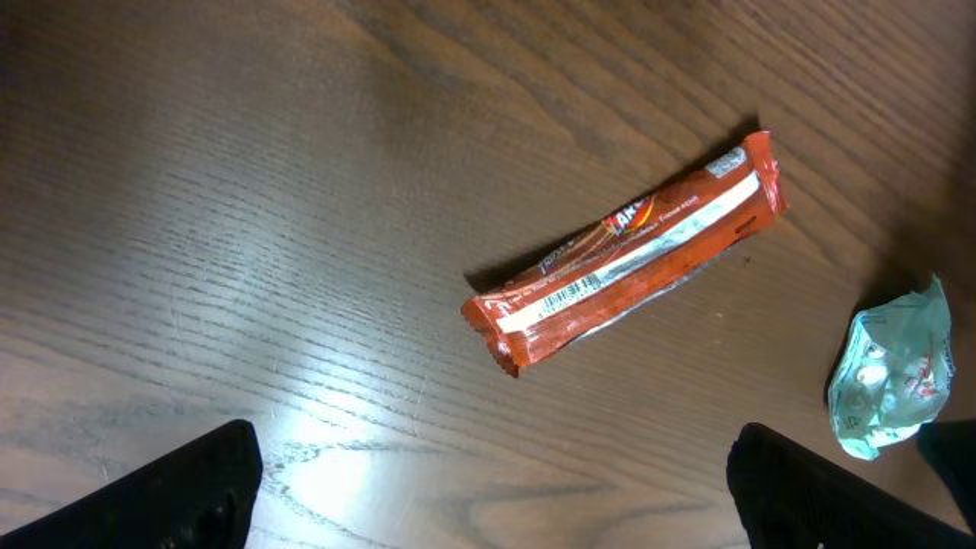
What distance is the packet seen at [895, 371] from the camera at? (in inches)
11.7 in
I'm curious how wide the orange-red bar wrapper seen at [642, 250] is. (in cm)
4.6 cm
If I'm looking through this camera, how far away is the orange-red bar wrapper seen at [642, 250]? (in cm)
24.4 cm
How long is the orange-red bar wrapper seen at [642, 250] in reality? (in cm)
17.1 cm
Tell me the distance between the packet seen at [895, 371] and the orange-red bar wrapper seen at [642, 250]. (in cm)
19.3 cm
